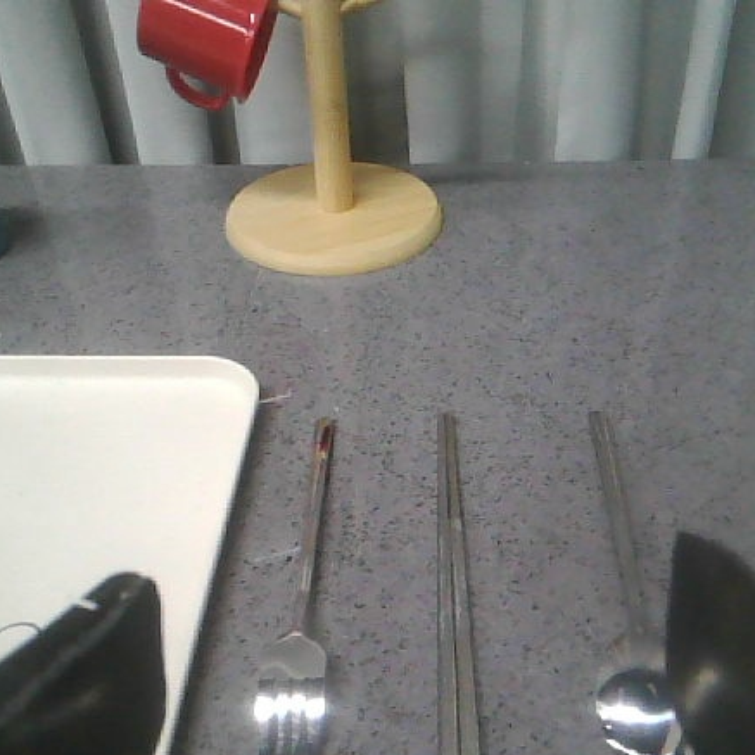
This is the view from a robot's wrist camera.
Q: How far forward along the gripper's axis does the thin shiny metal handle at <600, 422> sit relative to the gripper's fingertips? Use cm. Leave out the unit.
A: 29.5
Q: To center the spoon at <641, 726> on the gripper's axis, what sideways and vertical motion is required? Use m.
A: right by 0.079, down by 0.143
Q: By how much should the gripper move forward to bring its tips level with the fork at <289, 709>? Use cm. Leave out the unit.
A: 14.3
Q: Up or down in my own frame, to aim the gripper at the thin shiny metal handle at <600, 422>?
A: down
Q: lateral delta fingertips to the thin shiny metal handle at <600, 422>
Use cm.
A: right by 9.3
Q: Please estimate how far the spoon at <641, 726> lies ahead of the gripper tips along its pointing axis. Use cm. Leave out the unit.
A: 14.2
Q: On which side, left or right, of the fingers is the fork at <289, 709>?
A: left
